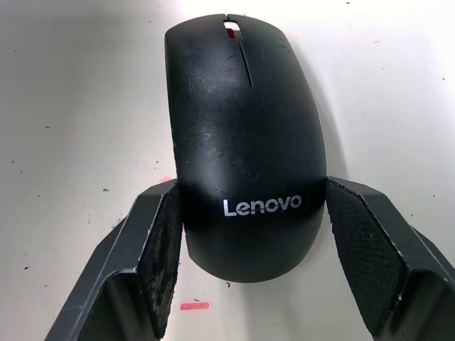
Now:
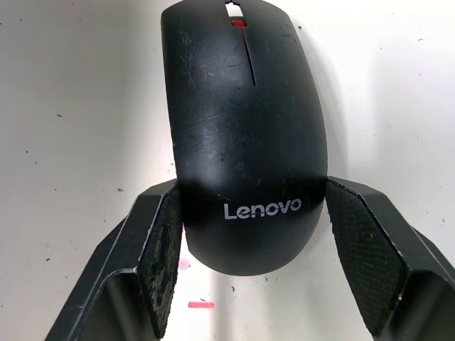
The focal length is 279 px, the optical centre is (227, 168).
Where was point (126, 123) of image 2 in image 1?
[117, 129]
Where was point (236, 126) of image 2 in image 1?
moved
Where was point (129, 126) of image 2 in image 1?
[121, 132]
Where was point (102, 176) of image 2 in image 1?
[91, 179]
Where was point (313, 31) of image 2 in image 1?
hidden
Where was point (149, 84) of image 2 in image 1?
[141, 96]
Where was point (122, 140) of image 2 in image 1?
[113, 145]
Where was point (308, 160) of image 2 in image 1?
on the gripper
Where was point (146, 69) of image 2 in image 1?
[139, 83]
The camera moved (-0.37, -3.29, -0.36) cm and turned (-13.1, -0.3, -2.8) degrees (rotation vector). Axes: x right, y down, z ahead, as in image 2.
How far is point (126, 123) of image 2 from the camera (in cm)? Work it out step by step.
Match in image 1: (117, 129)
Lens distortion: small
Without the rotation = (117, 129) rotated by (13.1, 0.3, 2.8) degrees = (116, 55)
Disparity in y = 55 - 123 = -68 px
Pixels from centre = 55 - 168 = -113 px
Depth = (focal length · move down - pixels from centre · move ahead) / disparity = (279 · (-3.29) - (-113) · (-0.36)) / (-68) = (-917.91 - 40.68) / (-68) = -958.59 / (-68) = 14.1 cm
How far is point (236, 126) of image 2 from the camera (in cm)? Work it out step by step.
Match in image 1: it moved, so can't triangulate
Depth ≈ 9.8 cm
